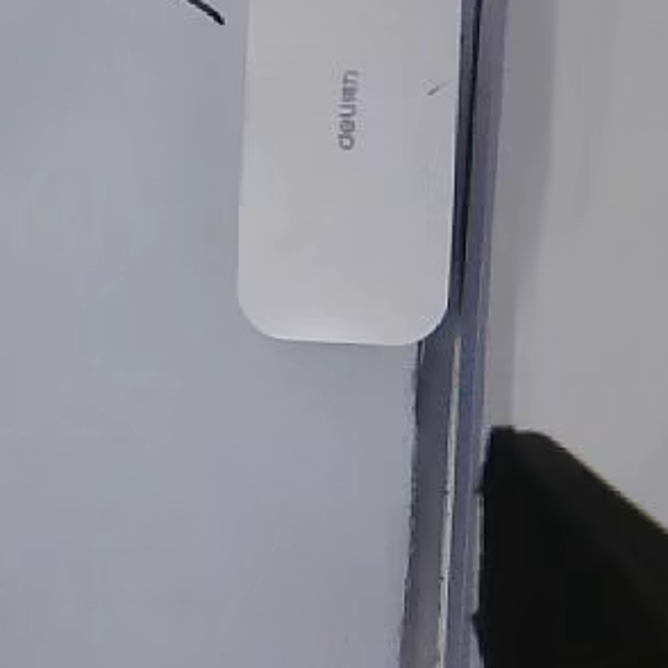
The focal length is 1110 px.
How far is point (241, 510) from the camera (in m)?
0.370
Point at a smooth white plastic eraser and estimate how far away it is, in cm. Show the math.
Location: (346, 212)
Edges: (246, 114), (454, 122)
Span in the image = √((454 - 246)² + (122 - 114)²) = 208 px
Physical span ≈ 6.4 cm
Depth = focal length · physical span / span in the image = 1110 · 6.4 / 208 = 34.2 cm
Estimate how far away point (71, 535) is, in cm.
38.3
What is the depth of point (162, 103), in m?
0.379
